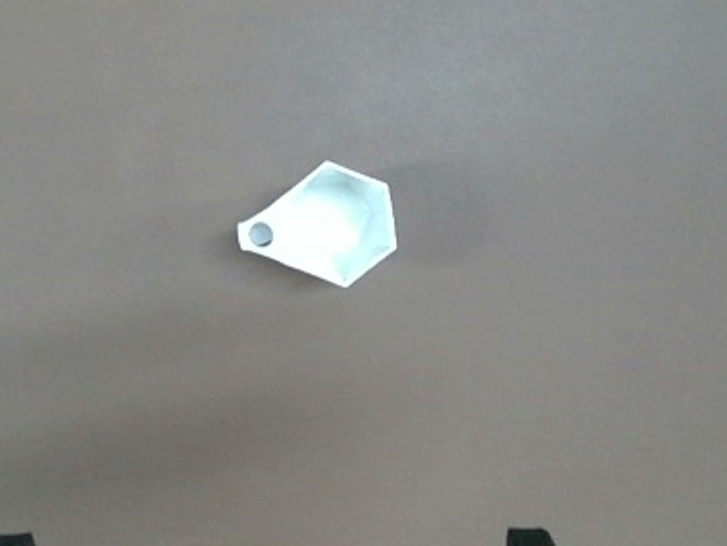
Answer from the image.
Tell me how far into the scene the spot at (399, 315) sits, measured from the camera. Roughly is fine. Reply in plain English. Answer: Around 66 centimetres.
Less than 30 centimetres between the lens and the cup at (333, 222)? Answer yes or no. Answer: No.
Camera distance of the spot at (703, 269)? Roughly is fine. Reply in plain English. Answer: Somewhere near 66 centimetres.
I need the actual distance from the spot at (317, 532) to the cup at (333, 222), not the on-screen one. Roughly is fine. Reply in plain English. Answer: Roughly 27 centimetres in a straight line.
